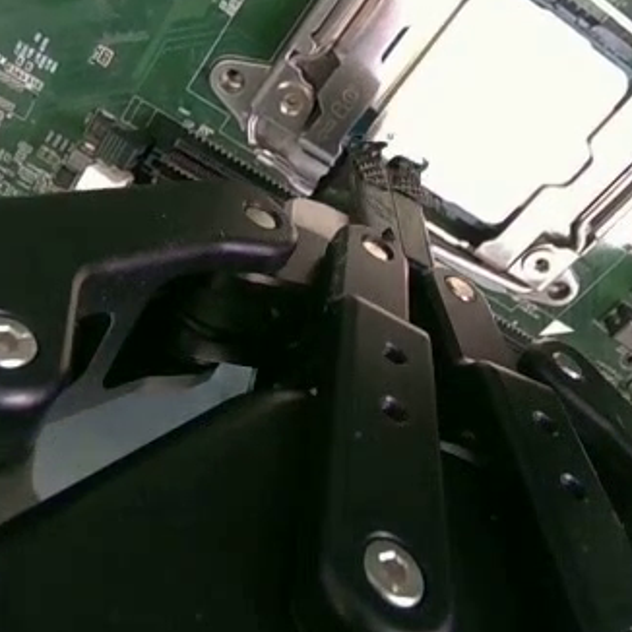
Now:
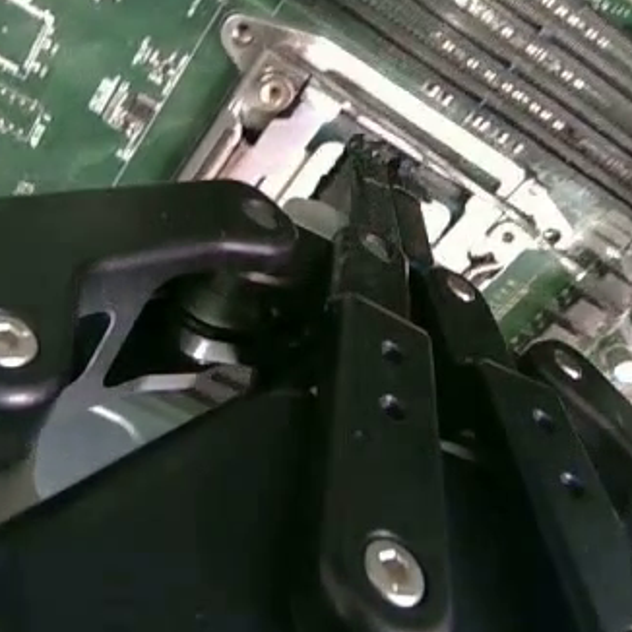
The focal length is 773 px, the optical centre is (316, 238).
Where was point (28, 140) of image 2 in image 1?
out of view
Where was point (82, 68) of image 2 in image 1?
out of view
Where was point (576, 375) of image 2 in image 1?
on the gripper
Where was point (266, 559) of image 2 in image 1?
on the gripper
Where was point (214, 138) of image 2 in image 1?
out of view
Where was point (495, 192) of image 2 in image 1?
out of view
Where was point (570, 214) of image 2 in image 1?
out of view
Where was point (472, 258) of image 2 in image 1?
out of view
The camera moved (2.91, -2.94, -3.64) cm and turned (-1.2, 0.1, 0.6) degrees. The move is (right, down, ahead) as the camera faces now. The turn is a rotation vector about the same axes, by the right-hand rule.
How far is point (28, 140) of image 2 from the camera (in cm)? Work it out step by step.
Match in image 1: out of view, so can't triangulate
Depth by eye ≈ 19.0 cm
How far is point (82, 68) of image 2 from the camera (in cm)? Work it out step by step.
Match in image 1: out of view, so can't triangulate
Depth by eye ≈ 18.0 cm
